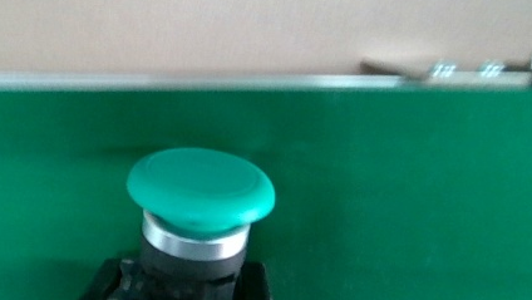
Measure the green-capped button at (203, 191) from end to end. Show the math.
Actual size ≈ 4.0 cm
Edges: (128, 191), (274, 191)
Apparent size = 274 - 128 = 146 px
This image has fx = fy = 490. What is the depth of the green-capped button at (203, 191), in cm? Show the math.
Distance = focal length * actual size / apparent size = 490 * 4.0 / 146 = 13.4 cm
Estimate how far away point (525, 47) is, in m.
0.205
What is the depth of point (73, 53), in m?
0.218
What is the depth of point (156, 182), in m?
0.134
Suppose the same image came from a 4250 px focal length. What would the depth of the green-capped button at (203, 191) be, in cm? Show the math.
Distance = focal length * actual size / apparent size = 4250 * 4.0 / 146 = 116.4 cm
